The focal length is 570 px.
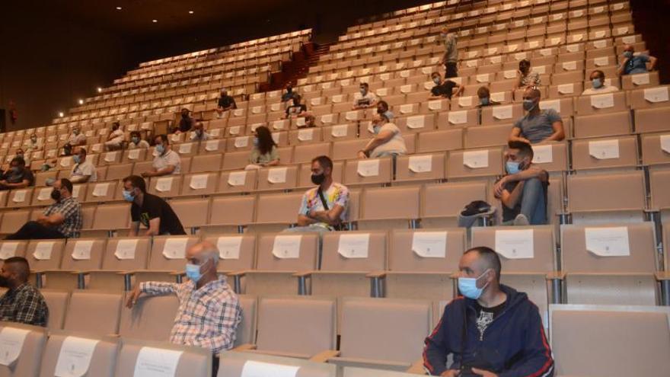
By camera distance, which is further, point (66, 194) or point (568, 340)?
point (66, 194)

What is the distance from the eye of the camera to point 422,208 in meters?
4.16

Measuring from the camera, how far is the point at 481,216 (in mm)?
3592

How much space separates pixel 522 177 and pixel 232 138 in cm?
446

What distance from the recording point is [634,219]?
137 inches

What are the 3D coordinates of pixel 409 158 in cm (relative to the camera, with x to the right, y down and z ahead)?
(65, -26, 496)

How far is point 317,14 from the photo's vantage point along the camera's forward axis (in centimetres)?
1599

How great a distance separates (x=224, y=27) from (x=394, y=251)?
15961 mm

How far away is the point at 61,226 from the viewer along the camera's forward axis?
5.41 m

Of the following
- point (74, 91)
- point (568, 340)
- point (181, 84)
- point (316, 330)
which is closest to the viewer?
point (568, 340)

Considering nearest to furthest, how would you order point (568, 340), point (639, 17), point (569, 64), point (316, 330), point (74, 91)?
point (568, 340), point (316, 330), point (569, 64), point (639, 17), point (74, 91)

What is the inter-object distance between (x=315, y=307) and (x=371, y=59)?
862 centimetres

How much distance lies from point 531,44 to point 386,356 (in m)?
7.46

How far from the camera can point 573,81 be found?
6.71 meters

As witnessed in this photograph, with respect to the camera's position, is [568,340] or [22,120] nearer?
[568,340]

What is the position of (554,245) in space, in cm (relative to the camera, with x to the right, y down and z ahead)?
(112, 29, 294)

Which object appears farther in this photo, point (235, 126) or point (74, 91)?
point (74, 91)

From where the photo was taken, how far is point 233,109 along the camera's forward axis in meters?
9.71

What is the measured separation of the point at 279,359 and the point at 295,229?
8.09 ft

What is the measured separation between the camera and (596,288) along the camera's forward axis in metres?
2.71

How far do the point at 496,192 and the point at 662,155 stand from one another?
1.49 metres

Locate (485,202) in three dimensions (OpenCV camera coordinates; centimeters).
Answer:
(99, 9, 377)

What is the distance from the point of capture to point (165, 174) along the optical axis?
648cm
